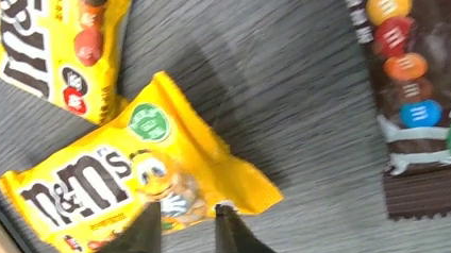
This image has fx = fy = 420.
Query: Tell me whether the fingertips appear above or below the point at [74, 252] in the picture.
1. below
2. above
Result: 2.
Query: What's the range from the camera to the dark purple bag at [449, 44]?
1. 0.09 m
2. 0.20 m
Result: 1.
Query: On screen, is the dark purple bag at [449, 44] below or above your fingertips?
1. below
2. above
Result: 2.
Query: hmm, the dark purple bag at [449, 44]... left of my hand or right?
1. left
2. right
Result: 2.
